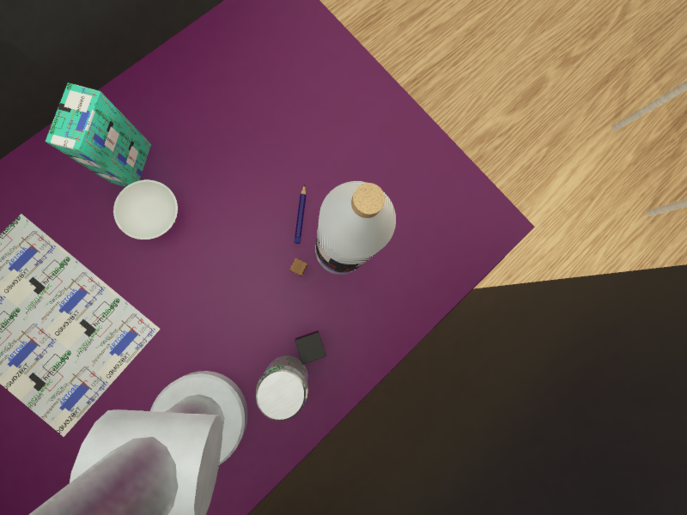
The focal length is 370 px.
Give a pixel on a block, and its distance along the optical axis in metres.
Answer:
(310,347), 0.587 metres

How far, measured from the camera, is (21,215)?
2.003ft

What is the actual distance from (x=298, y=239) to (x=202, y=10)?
2.273 ft

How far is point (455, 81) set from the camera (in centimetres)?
151.2

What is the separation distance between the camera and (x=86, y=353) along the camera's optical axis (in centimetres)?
59.2

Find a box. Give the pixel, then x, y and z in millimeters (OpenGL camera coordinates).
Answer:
(98, 136), at (-332, 165, -505)

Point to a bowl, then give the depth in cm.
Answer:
(145, 209), 62.6 cm

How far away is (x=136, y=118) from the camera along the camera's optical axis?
65.0 centimetres

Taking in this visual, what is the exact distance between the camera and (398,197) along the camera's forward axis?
67.5 cm

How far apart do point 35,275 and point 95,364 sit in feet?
0.571

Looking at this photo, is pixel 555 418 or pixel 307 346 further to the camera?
pixel 307 346

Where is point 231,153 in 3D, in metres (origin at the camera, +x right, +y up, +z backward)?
(-0.198, 0.184, -0.657)

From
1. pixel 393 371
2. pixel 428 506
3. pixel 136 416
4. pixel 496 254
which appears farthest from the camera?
pixel 393 371

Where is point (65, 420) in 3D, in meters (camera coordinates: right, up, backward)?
(-0.430, -0.252, -0.577)

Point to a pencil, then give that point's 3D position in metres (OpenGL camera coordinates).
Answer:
(300, 216), at (-0.075, 0.070, -0.643)

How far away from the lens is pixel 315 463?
3.157ft

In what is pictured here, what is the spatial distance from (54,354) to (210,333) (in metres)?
0.240

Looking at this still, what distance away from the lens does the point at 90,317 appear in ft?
1.967

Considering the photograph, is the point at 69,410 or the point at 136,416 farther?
the point at 69,410

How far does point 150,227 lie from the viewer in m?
0.623

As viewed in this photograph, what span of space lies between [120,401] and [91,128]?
409mm
